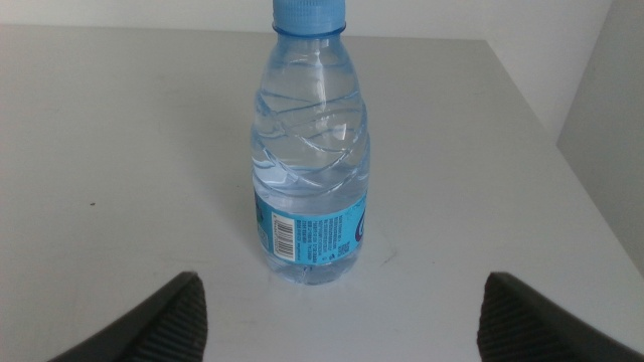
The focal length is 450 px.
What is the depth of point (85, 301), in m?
0.27
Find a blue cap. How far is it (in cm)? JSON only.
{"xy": [303, 16], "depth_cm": 19.1}
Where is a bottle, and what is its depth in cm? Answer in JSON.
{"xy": [309, 136], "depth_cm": 21.7}
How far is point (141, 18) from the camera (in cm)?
59.6
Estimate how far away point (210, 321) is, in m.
0.26
